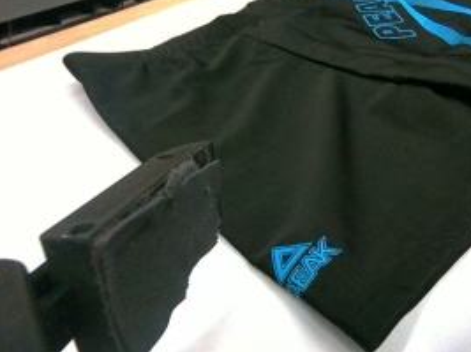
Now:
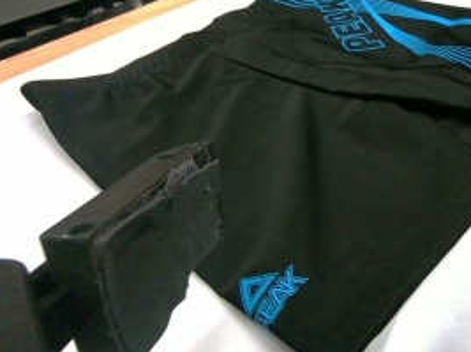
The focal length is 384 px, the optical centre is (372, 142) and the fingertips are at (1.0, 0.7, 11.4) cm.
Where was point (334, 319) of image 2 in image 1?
[367, 290]
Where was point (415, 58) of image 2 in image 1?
[448, 47]
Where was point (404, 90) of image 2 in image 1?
[438, 75]
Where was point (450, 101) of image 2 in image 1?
out of view
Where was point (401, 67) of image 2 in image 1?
[434, 54]
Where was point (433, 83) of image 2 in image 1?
[467, 70]
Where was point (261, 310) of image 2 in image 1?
[294, 278]
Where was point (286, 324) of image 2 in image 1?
[319, 293]
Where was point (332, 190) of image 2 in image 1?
[364, 169]
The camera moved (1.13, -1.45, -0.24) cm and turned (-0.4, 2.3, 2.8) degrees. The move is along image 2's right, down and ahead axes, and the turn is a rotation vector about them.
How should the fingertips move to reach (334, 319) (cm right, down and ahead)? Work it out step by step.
Match in image 1: (367, 290)
Lens distortion: small
Corrected for the turn = (367, 290) rotated by (0.4, -2.3, -2.8) degrees = (359, 288)
Parallax in y = 288 − 319 = -31 px
Pixels from centre = 288 − 142 = 146 px
Depth = (focal length × move down − pixels from centre × move ahead) / parallax = (384 × (-1.45) − 146 × (-0.24)) / (-31) = (-556.8 − (-35.04)) / (-31) = -521.76 / (-31) = 16.8 cm
Right of the camera = (x − centre x) × depth / focal length = (334 − 372) × 16.8 / 384 = -1.7 cm
Down from the camera = (y − centre y) × depth / focal length = (319 − 142) × 16.8 / 384 = 7.7 cm
Offset = (right, down, depth) − fingertips = (-1.7, 7.7, 16.8) − (1.0, 0.7, 11.4) = (-2.7, 7.0, 5.4) cm
Between the fingers? no
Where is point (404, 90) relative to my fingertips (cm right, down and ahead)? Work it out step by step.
Match in image 1: (438, 75)
Lens distortion: small
Corrected for the turn = (438, 75) rotated by (0.4, -2.3, -2.8) degrees = (419, 70)
Parallax in y = 70 − 90 = -20 px
Pixels from centre = 70 − 142 = -72 px
Depth = (focal length × move down − pixels from centre × move ahead) / parallax = (384 × (-1.45) − (-72) × (-0.24)) / (-20) = (-556.8 − 17.28) / (-20) = -574.08 / (-20) = 28.7 cm
Right of the camera = (x − centre x) × depth / focal length = (404 − 372) × 28.7 / 384 = 2.4 cm
Down from the camera = (y − centre y) × depth / focal length = (90 − 142) × 28.7 / 384 = -3.9 cm
Offset = (right, down, depth) − fingertips = (2.4, -3.9, 28.7) − (1.0, 0.7, 11.4) = (1.4, -4.6, 17.3) cm
Between the fingers? no
